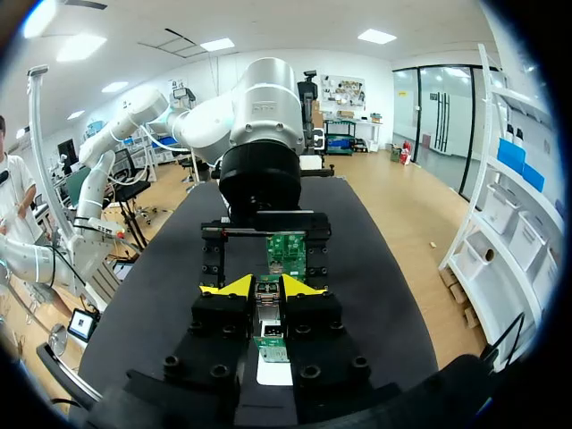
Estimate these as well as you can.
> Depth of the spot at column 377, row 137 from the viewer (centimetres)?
about 387.6 centimetres
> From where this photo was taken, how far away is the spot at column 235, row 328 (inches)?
about 2.7 inches
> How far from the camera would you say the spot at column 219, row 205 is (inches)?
about 25.9 inches
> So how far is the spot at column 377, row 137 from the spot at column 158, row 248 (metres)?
about 4.814 metres
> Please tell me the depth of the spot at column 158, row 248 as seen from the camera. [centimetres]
about 47.2 centimetres
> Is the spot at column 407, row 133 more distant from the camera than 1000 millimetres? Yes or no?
yes
